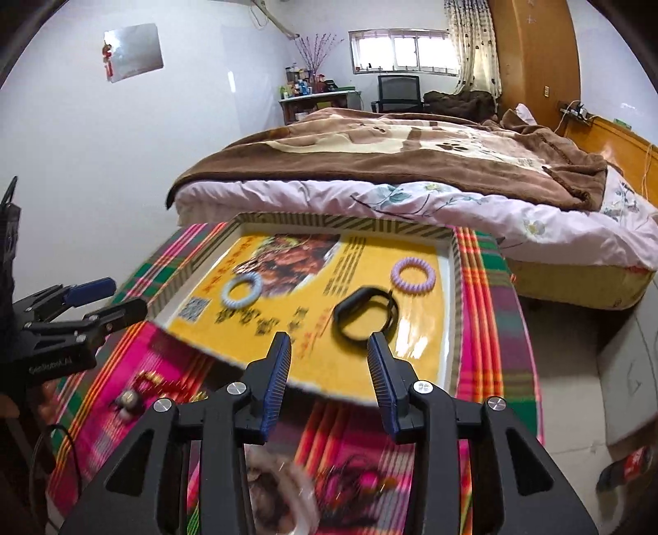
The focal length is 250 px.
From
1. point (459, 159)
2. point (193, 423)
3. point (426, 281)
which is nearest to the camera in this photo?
point (193, 423)

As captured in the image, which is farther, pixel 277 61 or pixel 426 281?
pixel 277 61

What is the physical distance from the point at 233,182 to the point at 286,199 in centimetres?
20.9

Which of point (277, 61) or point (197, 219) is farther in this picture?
point (277, 61)

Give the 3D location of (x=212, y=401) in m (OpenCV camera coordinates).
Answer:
(-0.037, 0.040, 0.068)

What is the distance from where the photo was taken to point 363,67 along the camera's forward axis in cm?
200.3

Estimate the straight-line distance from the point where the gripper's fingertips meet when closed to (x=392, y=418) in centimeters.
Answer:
6.3

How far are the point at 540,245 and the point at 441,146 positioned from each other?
0.628m

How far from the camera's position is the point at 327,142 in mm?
896

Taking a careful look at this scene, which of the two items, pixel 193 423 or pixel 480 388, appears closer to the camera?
pixel 193 423

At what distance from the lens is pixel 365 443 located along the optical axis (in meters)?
0.157

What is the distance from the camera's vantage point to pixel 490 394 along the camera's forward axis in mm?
163

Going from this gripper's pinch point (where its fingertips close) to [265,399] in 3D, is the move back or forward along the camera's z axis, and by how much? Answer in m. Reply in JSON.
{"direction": "back", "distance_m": 0.055}

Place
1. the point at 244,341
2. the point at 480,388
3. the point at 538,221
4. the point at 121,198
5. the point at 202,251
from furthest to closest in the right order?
the point at 121,198, the point at 538,221, the point at 202,251, the point at 244,341, the point at 480,388

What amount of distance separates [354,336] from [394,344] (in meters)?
0.038

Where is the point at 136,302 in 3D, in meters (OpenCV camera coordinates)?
(-0.140, 0.019, 0.147)

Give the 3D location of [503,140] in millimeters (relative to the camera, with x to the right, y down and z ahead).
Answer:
(979, -756, 1002)

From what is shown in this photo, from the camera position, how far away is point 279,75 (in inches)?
77.87

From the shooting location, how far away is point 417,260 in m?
0.284

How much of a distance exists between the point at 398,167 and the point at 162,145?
140.1 centimetres

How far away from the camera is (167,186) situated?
128.8cm

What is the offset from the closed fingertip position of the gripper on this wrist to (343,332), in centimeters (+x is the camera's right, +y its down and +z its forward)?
(1.3, 1.3, 9.0)

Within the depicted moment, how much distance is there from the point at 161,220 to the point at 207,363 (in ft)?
4.841

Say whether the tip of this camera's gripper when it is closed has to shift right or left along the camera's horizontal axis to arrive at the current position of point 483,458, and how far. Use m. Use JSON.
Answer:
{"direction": "right", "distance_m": 0.046}

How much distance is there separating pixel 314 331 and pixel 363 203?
0.418 metres

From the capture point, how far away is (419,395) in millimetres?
73

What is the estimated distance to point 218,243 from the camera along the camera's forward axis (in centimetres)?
35.2
